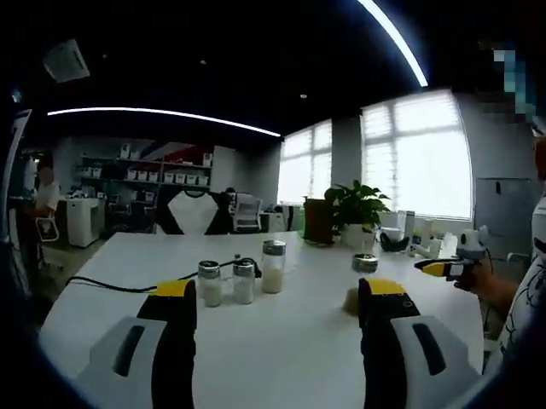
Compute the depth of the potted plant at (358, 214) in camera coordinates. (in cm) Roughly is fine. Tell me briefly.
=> The camera sees the potted plant at (358, 214) at a depth of 89 cm.
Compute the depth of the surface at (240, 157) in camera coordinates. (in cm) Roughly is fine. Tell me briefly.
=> The camera sees the surface at (240, 157) at a depth of 545 cm.
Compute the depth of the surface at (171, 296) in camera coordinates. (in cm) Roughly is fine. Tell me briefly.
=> The camera sees the surface at (171, 296) at a depth of 8 cm.
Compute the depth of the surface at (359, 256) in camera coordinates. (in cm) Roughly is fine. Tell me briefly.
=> The camera sees the surface at (359, 256) at a depth of 32 cm.
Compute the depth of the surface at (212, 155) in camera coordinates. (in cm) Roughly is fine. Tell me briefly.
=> The camera sees the surface at (212, 155) at a depth of 488 cm.
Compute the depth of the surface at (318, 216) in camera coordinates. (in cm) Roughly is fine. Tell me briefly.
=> The camera sees the surface at (318, 216) at a depth of 104 cm.
